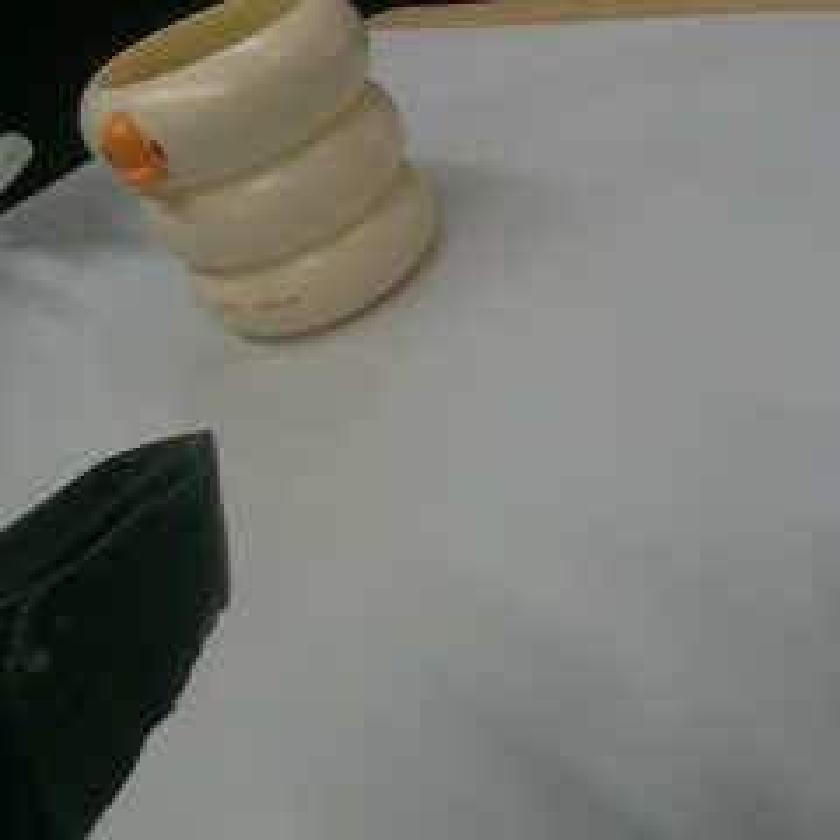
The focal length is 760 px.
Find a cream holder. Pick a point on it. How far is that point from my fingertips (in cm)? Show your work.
Where the fingertips would meet: pixel (577, 463), depth ~ 11.2 cm
Cream holder: pixel (243, 127), depth ~ 23.1 cm
Forward = object depth - fingertip depth = 23.1 - 11.2 = 11.9 cm
Right of the fingertips ~ -9.2 cm
Down from the fingertips ~ -9.6 cm
Distance = sqrt(forward**2 + right**2 + down**2) = sqrt(11.9**2 + (-9.2)**2 + (-9.6)**2) = 17.8 cm
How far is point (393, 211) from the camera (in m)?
0.277
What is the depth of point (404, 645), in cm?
18.0
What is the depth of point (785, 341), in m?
0.214
